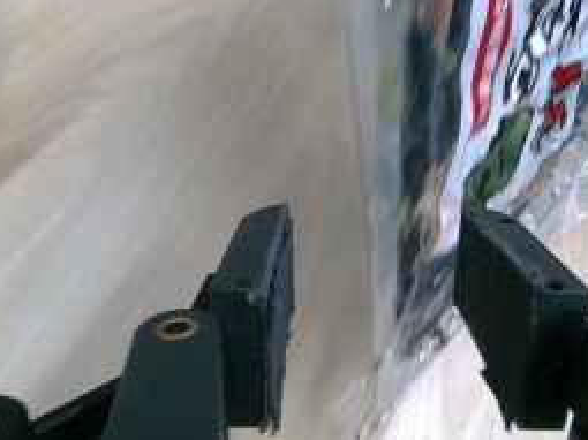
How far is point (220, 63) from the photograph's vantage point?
23.9cm

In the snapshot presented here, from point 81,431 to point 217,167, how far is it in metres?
0.149

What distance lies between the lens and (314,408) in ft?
0.543

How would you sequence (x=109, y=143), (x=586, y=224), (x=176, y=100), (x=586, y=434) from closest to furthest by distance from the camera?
(x=586, y=434) → (x=109, y=143) → (x=176, y=100) → (x=586, y=224)

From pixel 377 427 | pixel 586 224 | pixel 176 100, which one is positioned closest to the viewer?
pixel 377 427

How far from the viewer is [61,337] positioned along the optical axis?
158 millimetres

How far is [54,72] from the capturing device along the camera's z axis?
0.691ft

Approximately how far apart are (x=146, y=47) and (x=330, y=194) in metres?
0.108

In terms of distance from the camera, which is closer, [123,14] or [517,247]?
[517,247]

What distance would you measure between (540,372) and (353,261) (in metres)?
0.128

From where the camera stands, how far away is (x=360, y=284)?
0.641 ft

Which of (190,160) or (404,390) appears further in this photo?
(190,160)

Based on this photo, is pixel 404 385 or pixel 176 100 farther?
pixel 176 100

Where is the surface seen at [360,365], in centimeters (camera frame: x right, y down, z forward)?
(2.4, 5.2, 17.7)

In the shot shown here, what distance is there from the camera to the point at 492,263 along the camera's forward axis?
8.5 centimetres

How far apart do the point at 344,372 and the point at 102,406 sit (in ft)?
0.388

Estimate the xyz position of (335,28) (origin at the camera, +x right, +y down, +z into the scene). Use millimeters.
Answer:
(24, -107, 277)

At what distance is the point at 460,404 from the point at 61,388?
0.132 m

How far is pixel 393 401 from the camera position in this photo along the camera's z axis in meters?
0.172

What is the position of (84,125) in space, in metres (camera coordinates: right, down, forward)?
(-0.081, -0.037, 0.201)

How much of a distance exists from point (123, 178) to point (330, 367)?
0.339 feet

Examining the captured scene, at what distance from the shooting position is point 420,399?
176 mm

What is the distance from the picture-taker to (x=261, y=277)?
7.8 cm
